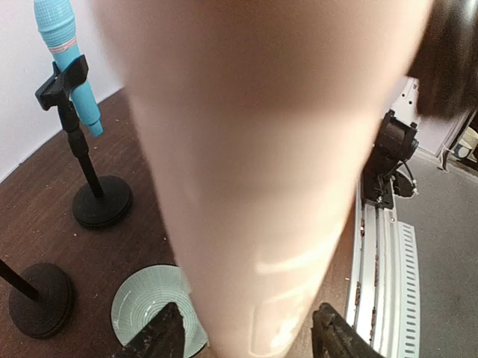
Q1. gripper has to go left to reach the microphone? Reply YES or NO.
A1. YES

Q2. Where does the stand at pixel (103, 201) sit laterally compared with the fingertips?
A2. 23.2 cm to the left

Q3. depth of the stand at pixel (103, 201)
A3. 36.0 cm

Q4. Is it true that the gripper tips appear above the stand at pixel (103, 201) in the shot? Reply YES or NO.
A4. NO

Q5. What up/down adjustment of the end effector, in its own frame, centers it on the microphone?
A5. 15.5 cm up

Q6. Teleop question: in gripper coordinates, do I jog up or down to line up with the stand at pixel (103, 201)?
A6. down

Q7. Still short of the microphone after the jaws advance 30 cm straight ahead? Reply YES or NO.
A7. NO

